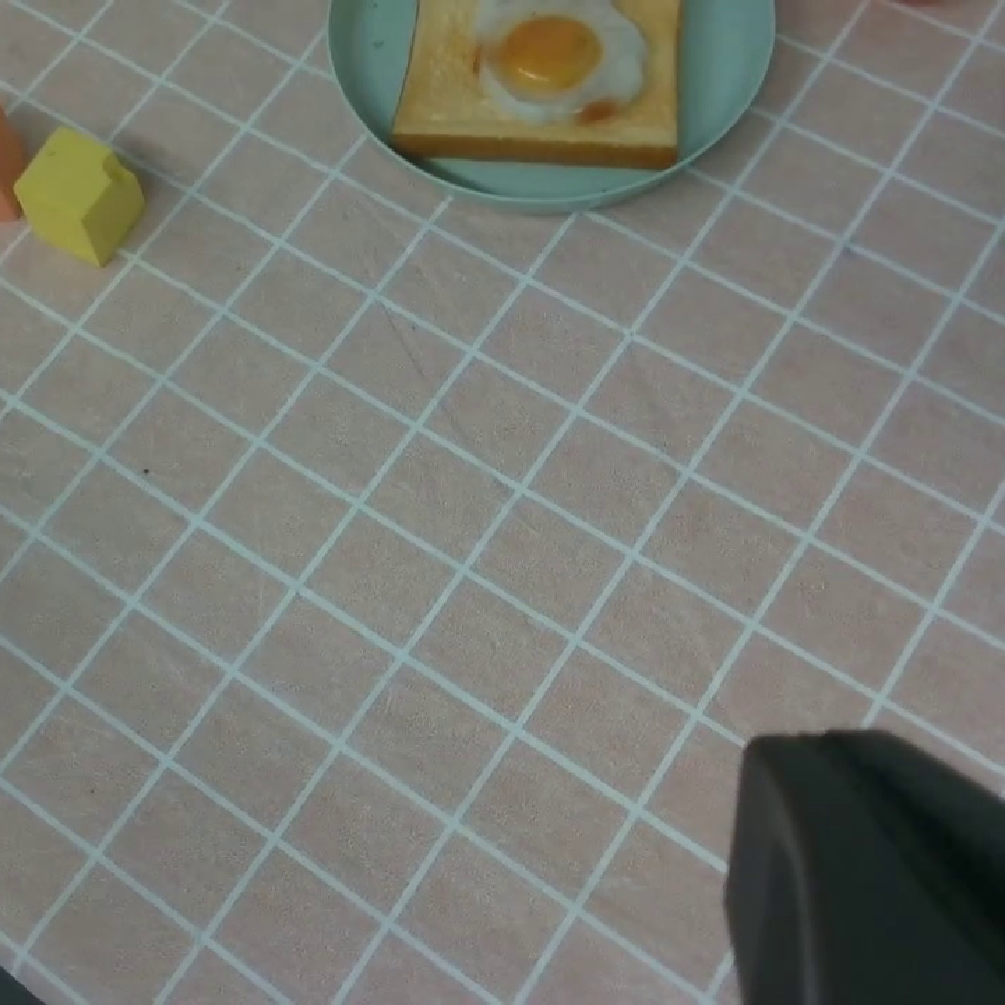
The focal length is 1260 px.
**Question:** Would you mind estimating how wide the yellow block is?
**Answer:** around 0.047 meters

